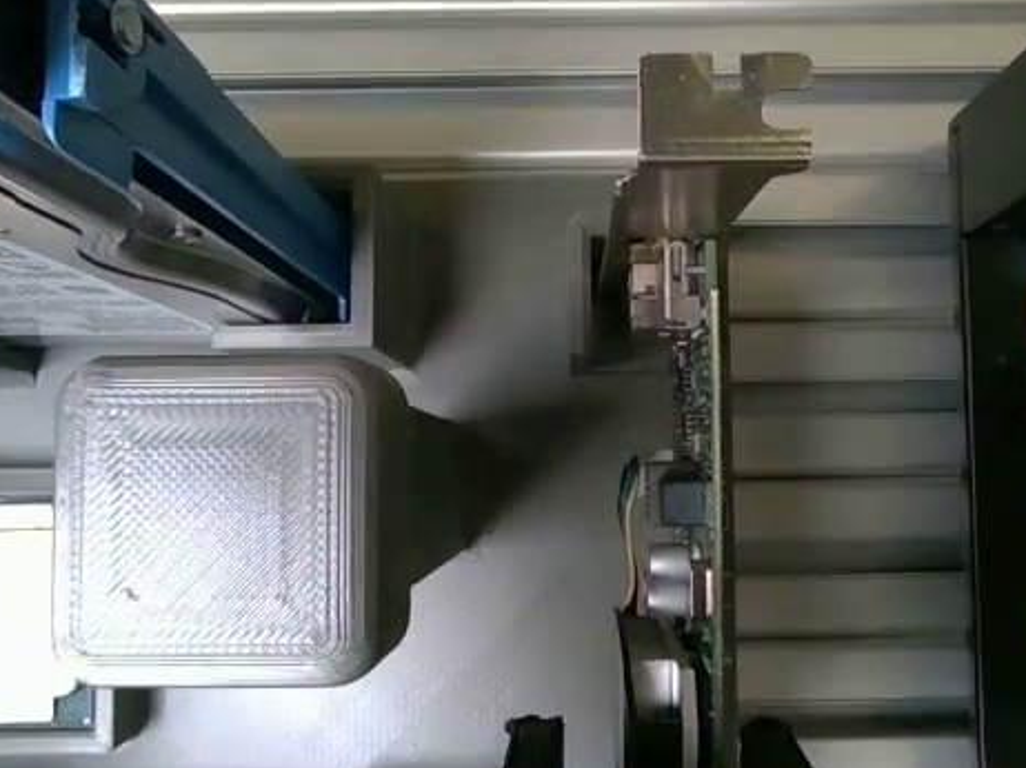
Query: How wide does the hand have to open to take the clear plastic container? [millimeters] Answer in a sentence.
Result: A grasp on the clear plastic container requires a jaw opening of about 28mm.
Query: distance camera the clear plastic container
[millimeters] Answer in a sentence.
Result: In this image, the depth of the clear plastic container is roughly 72mm.
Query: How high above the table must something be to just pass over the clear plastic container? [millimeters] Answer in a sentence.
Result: Measured up from the table, the highest point of the clear plastic container is at 144mm.
